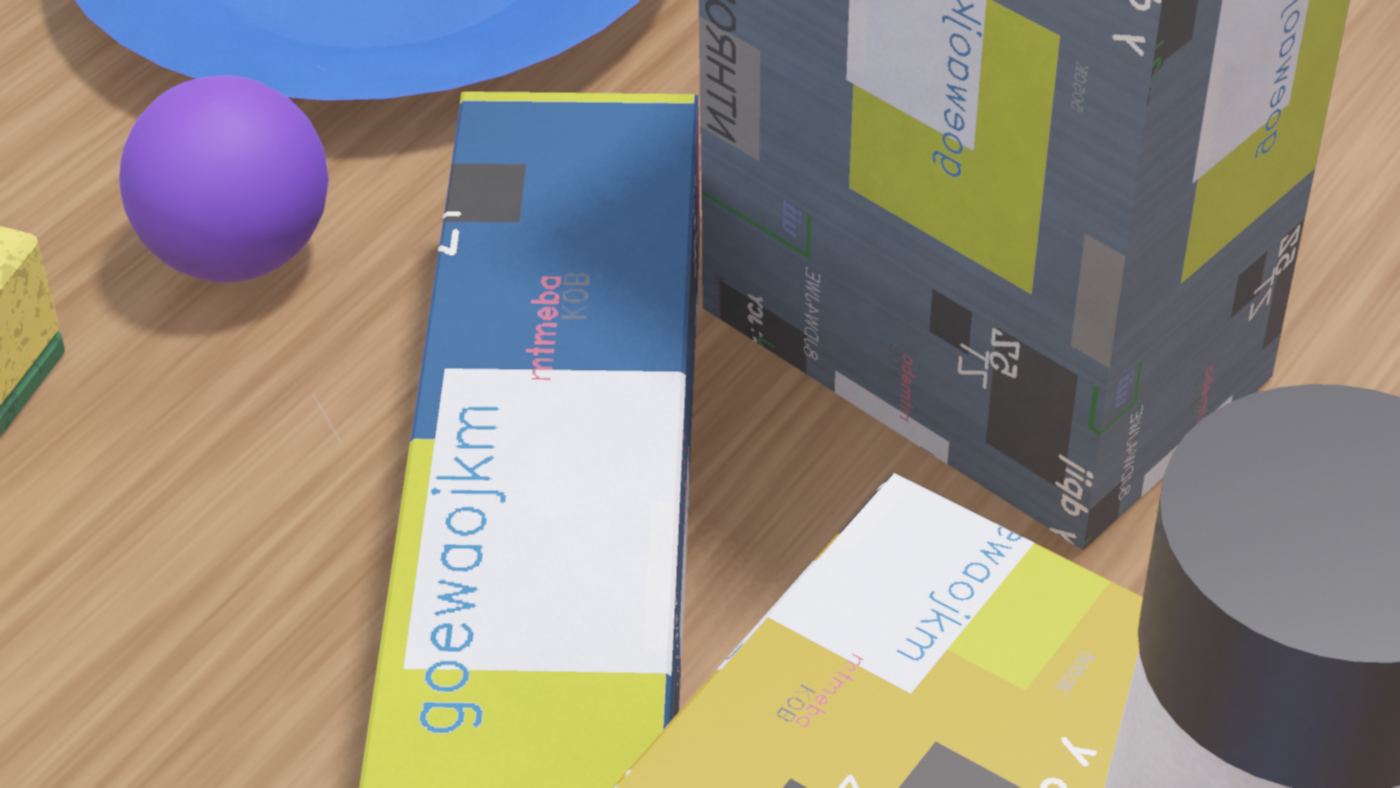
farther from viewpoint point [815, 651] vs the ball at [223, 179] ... The ball at [223, 179]
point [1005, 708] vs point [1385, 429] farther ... Point [1005, 708]
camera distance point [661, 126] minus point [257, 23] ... -8.5 centimeters
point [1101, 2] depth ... 42.7 centimeters
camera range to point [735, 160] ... 52.4 centimeters
